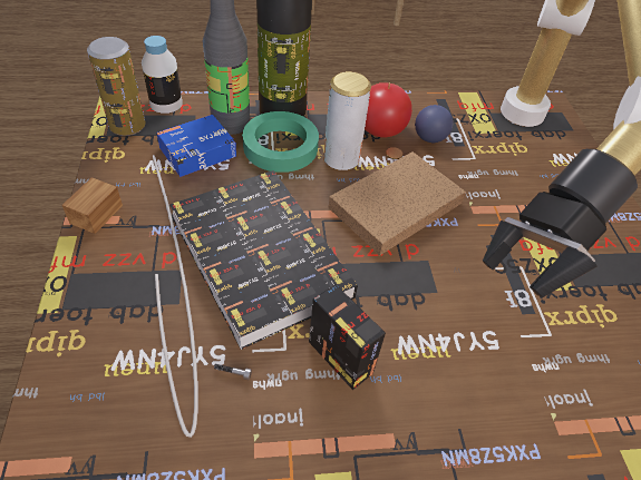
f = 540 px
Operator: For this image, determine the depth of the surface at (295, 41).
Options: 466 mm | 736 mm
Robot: 736 mm
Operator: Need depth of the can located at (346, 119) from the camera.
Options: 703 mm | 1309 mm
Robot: 703 mm
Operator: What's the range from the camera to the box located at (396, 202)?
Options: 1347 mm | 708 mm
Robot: 708 mm
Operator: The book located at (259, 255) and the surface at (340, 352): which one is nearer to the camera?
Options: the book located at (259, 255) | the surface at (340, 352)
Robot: the surface at (340, 352)
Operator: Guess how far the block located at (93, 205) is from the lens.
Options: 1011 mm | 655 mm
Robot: 655 mm
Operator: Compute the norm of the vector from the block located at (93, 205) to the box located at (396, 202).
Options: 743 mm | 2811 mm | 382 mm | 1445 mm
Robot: 382 mm
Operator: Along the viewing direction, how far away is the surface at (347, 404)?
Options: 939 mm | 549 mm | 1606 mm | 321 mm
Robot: 549 mm
